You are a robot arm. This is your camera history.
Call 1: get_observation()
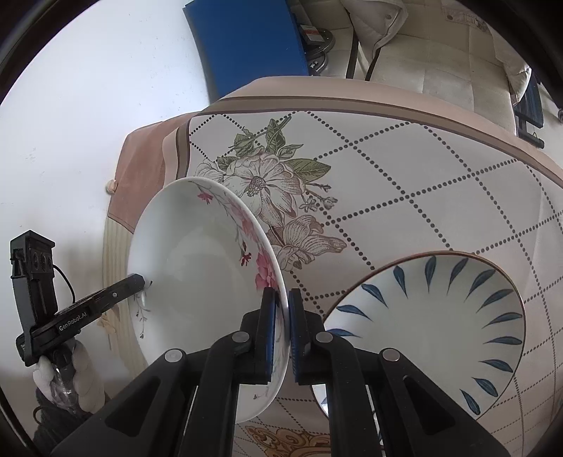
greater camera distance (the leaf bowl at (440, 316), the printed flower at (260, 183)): the printed flower
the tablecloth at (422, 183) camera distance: 13.4 centimetres
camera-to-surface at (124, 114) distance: 39.4 centimetres
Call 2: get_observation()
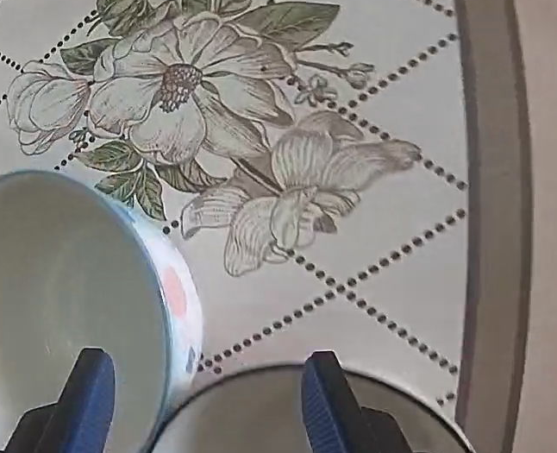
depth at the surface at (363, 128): 20.0 centimetres
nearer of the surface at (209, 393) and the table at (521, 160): the surface at (209, 393)
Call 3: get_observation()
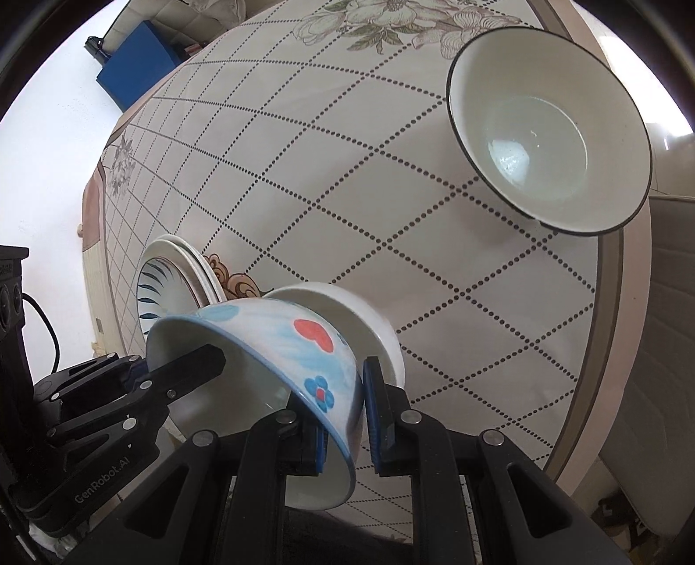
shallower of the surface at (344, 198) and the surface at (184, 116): the surface at (344, 198)
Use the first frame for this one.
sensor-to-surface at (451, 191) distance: 12.2 centimetres
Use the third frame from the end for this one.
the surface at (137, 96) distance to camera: 39.7 centimetres
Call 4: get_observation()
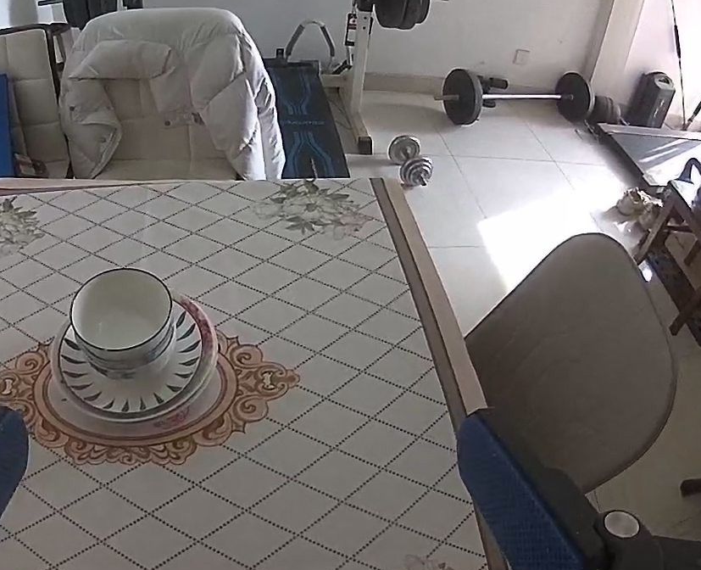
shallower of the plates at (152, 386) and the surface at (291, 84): the plates at (152, 386)
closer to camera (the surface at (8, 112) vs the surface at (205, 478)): the surface at (205, 478)
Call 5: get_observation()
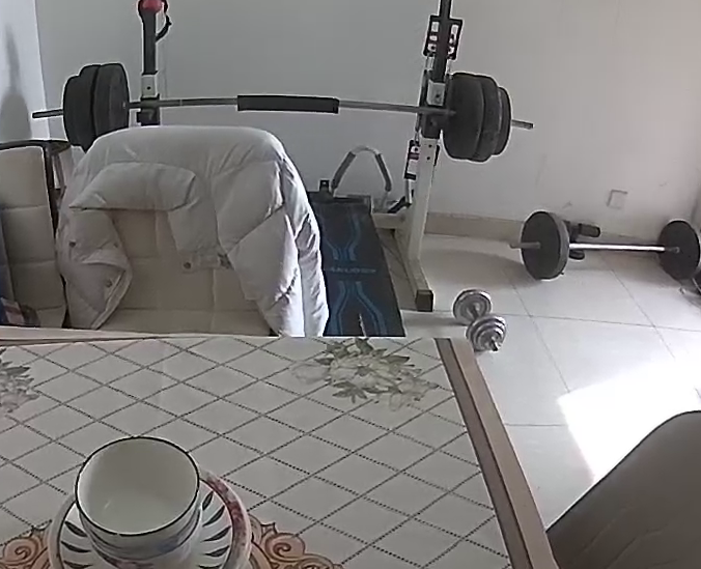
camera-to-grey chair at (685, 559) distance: 66.5 centimetres
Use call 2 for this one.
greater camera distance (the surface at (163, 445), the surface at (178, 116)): the surface at (178, 116)
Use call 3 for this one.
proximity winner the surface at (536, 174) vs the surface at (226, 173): the surface at (536, 174)
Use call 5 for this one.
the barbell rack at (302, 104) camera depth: 214.4 centimetres
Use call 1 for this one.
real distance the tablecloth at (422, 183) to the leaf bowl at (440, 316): 10.4 centimetres
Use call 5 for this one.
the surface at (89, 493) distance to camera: 51.5 centimetres
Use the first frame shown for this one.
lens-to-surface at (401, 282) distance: 13.3 centimetres
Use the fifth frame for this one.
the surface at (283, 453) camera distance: 74.0 centimetres
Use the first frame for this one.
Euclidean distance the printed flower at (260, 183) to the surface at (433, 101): 18.8 centimetres
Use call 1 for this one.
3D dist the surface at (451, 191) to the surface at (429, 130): 5.2 centimetres
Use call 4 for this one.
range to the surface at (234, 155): 133.8 centimetres
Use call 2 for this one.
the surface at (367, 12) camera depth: 20.0 centimetres
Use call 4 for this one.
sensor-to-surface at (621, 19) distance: 247.9 centimetres
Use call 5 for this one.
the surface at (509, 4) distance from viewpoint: 237.2 centimetres
